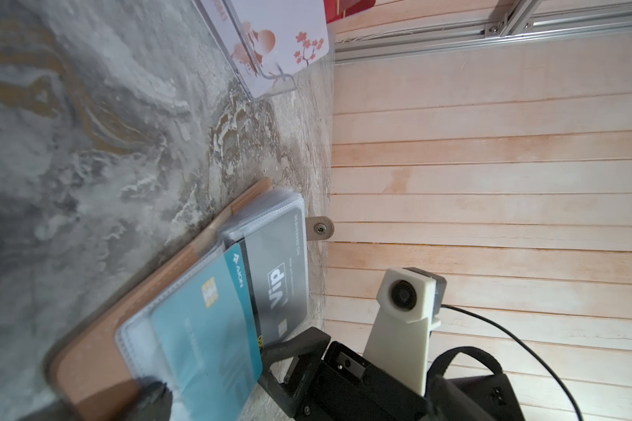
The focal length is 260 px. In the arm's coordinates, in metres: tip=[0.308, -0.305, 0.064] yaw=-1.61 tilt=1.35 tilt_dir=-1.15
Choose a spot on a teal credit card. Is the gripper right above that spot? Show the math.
Teal credit card: at (203, 322)
Going straight down, the gripper lands at: (186, 379)
Error right in the image ≈ 0.008 m
Error up in the image ≈ 0.019 m
Image right, in the arm's axes = (cos(yaw), sin(yaw)) = (cos(-1.61), sin(-1.61)) = (-0.039, -0.999)
Image up, in the arm's axes = (-sin(yaw), cos(yaw)) = (0.999, -0.039)
Move = error right · image right + error up · image up = 0.008 · (-0.039, -0.999) + 0.019 · (0.999, -0.039) = (0.019, -0.009) m
New position = tip + move = (0.308, -0.305) + (0.019, -0.009) = (0.327, -0.314) m
Distance to move = √(0.019² + (-0.009)²) = 0.021 m
Lined up (within 0.02 m)? 0.021 ≥ 0.02, so no
